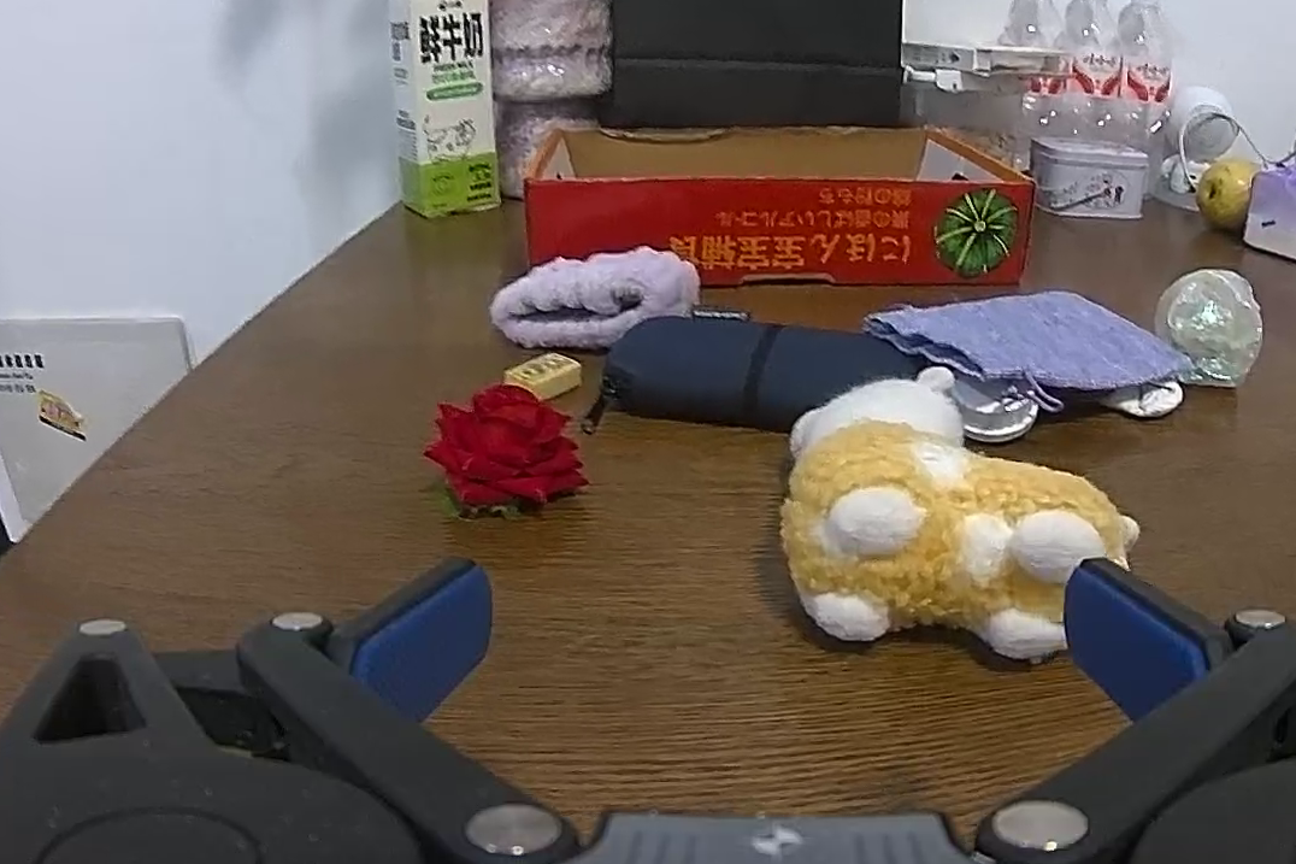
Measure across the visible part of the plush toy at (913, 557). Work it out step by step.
Actual span ~ 6.6 cm
Edges: (850, 641), (989, 458)
Span in pixels = sqrt((989 - 850)**2 + (641 - 458)**2) = 230 px
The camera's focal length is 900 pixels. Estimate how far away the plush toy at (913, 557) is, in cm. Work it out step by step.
Depth = focal length * actual span / span in pixels = 900 * 6.6 / 230 = 25.8 cm
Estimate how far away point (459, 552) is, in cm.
29.3
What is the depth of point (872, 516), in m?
0.236
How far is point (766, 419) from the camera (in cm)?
37.9
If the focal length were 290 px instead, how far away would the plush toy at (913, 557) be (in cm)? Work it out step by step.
Depth = focal length * actual span / span in pixels = 290 * 6.6 / 230 = 8.3 cm
